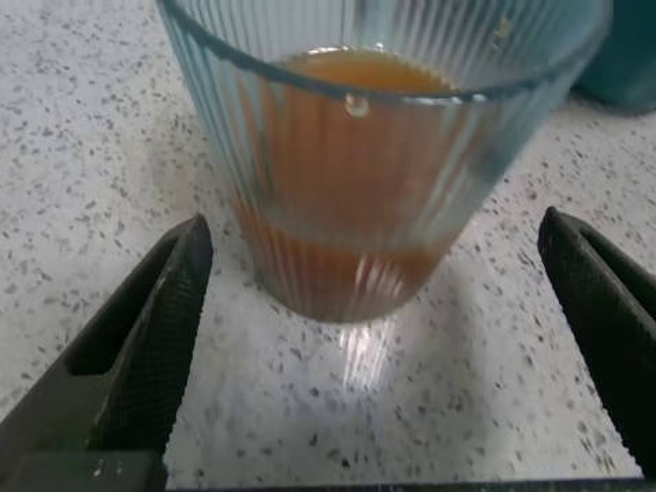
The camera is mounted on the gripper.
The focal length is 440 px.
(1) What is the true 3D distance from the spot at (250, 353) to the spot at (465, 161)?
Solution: Approximately 4.0 inches.
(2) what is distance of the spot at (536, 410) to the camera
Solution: 5.6 inches, roughly.
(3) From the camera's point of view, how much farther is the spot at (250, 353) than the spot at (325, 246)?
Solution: Estimated 1.8 inches.
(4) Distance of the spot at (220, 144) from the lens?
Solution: Maybe 3.4 inches.
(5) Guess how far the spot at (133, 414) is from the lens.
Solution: It's about 3.0 inches away.
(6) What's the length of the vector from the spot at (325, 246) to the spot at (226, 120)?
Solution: Estimated: 1.4 inches.
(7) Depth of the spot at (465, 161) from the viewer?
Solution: 2.9 inches, roughly.
